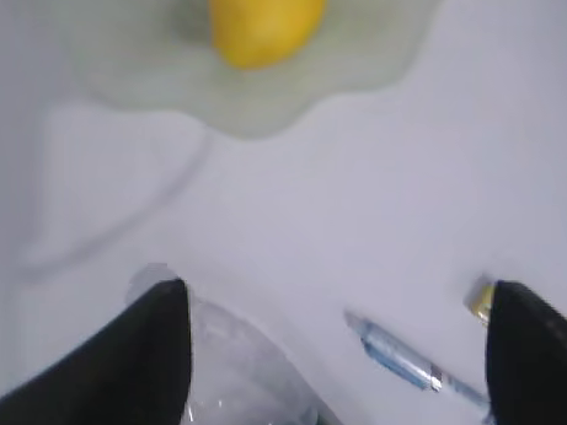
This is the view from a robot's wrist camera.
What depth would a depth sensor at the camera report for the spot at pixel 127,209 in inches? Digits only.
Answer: 13.3
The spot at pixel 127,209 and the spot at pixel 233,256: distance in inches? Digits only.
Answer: 2.5
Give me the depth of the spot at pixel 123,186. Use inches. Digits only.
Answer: 13.3
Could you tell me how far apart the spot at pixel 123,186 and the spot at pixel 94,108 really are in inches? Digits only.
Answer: 1.8
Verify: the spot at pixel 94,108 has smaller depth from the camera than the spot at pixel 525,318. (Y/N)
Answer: N
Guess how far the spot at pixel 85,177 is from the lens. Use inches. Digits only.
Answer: 13.3
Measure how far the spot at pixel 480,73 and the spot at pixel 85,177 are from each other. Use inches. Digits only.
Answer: 8.9
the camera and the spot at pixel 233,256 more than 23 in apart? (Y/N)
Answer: N
